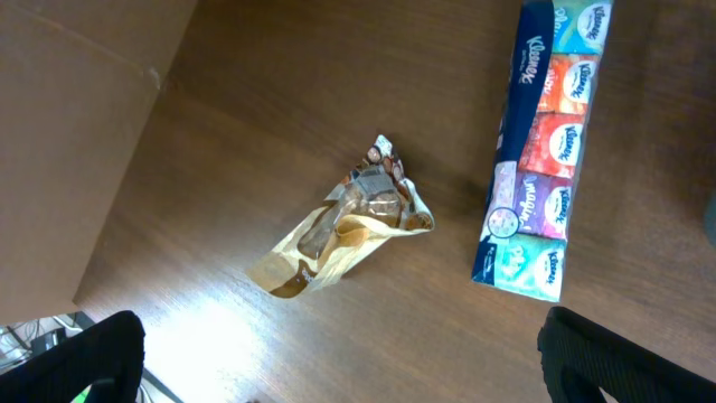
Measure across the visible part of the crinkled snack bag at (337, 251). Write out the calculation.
Actual span ≈ 17.3 cm
Opposite edges: (293, 297), (409, 179)
Span in pixels = √((409 − 293)² + (297 − 179)²) = 165 px
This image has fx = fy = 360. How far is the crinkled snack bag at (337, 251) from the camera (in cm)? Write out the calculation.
Distance = focal length × actual span ÷ span in pixels = 360 × 17.3 ÷ 165 = 37.7 cm
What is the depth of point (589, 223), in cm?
34.6
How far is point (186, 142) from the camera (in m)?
0.527
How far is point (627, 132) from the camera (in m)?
0.343
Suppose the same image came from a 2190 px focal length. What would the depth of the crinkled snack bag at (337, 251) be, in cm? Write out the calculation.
Distance = focal length × actual span ÷ span in pixels = 2190 × 17.3 ÷ 165 = 229.6 cm
